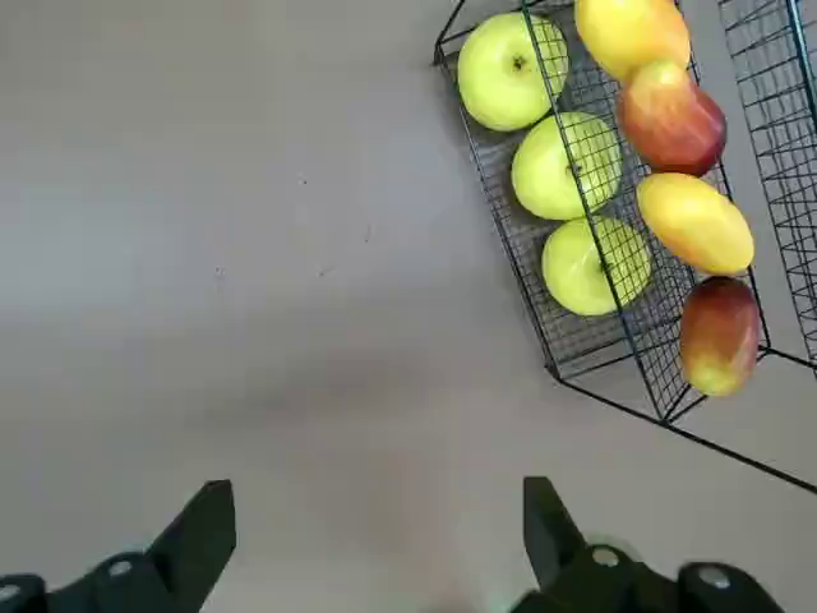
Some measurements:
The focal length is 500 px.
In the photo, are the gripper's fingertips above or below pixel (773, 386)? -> below
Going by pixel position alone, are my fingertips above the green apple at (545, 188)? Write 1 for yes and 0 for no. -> 0
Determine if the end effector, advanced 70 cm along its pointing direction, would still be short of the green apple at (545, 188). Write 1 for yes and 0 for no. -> 0
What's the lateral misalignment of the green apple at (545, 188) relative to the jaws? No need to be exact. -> right: 6 in
